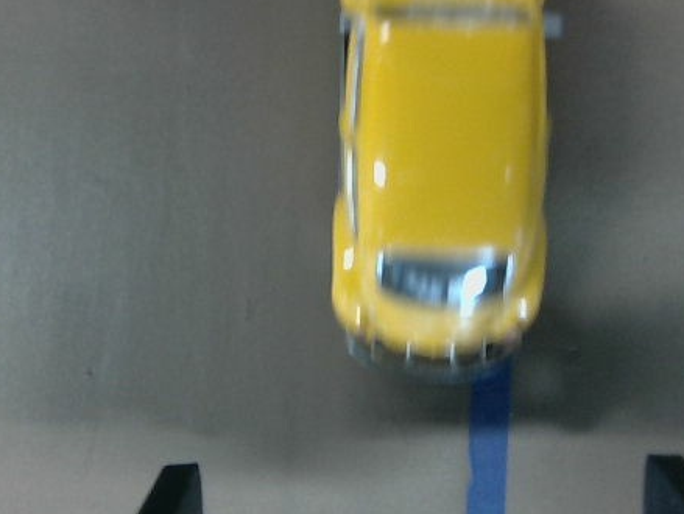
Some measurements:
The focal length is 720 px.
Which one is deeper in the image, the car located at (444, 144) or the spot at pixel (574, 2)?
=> the spot at pixel (574, 2)
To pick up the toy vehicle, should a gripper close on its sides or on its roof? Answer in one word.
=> Sides
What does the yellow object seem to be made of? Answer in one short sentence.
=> It seems to be made of shiny painted metal or plastic.
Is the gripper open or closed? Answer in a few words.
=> It is open.
